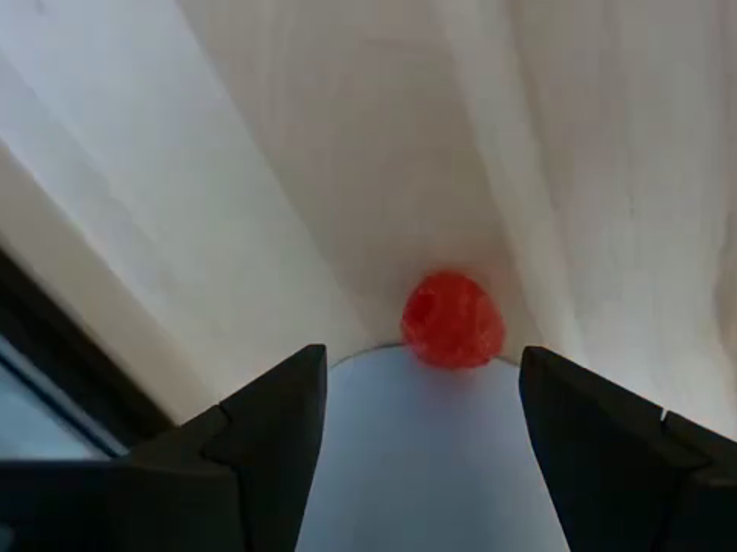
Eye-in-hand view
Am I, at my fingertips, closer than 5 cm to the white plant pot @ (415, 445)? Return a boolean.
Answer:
true
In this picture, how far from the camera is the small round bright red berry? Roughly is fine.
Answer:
The distance from the camera to the small round bright red berry is 12 cm.
